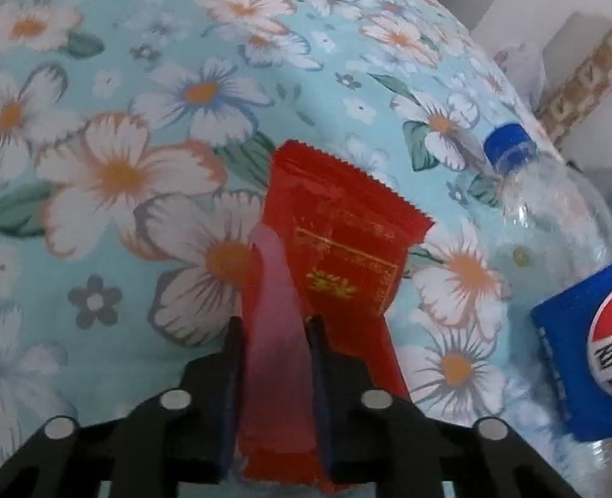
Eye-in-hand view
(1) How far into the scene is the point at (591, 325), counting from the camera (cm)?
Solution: approx. 14.0 centimetres
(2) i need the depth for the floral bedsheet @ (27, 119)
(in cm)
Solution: approx. 12.0 centimetres
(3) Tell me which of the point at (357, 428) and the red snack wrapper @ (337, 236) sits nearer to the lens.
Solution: the point at (357, 428)
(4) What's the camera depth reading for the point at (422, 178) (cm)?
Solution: approx. 18.5 centimetres
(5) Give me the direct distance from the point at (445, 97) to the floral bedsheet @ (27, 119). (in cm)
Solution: approx. 24.8 centimetres
